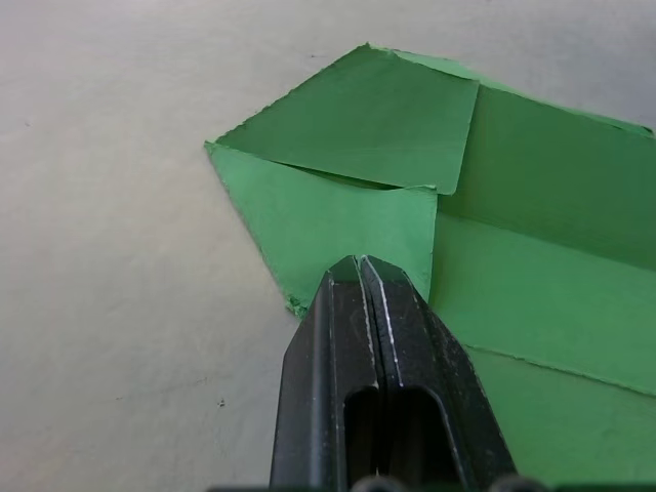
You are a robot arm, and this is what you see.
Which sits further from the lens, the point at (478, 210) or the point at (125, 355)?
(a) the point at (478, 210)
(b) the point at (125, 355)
a
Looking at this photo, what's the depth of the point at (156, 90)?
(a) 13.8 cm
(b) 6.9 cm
a
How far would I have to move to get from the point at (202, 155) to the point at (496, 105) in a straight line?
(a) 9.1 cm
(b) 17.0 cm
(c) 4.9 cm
a
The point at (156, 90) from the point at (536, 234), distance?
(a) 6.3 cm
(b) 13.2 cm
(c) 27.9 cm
b
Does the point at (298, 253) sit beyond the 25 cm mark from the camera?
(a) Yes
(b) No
b
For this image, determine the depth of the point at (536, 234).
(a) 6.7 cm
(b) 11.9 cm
b
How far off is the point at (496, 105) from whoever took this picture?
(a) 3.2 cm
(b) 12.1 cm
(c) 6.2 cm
b
